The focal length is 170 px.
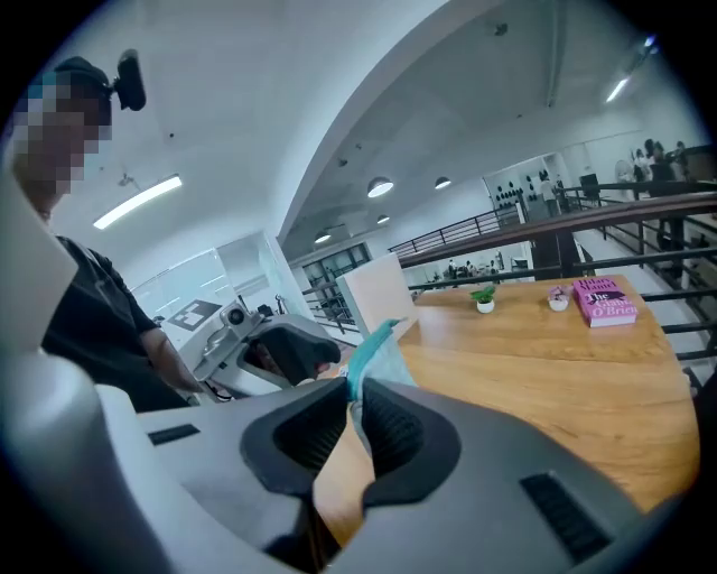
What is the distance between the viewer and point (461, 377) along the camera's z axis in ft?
1.206

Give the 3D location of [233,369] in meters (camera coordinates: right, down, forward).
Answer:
(-0.112, 0.067, 0.124)

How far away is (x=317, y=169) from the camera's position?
1.443m

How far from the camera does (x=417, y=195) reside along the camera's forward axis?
555.5 centimetres

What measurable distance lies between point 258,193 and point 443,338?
11.487ft

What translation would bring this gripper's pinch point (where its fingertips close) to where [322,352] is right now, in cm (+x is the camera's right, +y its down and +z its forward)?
(-2.6, 0.0, 4.2)

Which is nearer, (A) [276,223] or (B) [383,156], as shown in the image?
(A) [276,223]

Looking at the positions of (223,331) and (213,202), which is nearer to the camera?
(223,331)

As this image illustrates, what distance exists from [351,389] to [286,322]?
0.105m

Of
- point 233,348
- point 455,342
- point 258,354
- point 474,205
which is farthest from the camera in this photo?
point 474,205

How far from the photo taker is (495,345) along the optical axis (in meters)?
0.392

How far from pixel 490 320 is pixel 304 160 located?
1.886 metres

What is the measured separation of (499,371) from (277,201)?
2.955m

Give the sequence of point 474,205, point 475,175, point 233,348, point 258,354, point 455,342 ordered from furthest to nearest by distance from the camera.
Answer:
point 474,205 > point 475,175 > point 455,342 > point 258,354 > point 233,348

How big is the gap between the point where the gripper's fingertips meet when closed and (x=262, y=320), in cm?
13.9

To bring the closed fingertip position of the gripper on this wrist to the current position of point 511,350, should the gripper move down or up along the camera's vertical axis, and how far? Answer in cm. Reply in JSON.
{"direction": "down", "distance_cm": 9.6}

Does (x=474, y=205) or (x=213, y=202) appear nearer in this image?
(x=213, y=202)

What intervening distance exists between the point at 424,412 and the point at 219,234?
3.369 meters

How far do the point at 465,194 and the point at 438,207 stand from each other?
3.615 ft

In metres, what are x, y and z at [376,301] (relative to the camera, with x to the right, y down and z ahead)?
(0.069, 0.025, 0.620)

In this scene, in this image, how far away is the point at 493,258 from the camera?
16.747 ft

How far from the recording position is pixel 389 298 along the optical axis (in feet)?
2.137

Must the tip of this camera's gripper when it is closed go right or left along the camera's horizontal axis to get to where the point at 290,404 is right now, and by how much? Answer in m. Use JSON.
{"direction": "left", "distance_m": 0.025}

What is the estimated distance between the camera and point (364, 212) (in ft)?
19.717

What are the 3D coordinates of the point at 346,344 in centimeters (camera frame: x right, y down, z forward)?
(-17.8, 77.1, 252.5)

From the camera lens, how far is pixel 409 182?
5378 mm

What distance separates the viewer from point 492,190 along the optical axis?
4762mm
